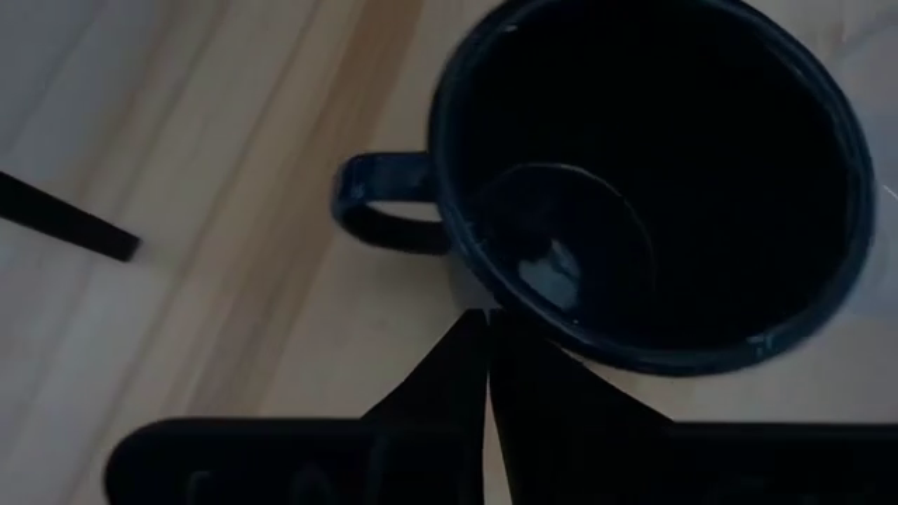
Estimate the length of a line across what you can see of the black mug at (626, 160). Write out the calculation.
True span ≈ 10.6 cm
Edges: (446, 66), (855, 279)
Span in pixels = √((855 − 446)² + (279 − 66)²) = 461 px
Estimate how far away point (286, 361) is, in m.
0.171
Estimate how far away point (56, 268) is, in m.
0.177
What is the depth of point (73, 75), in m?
0.201
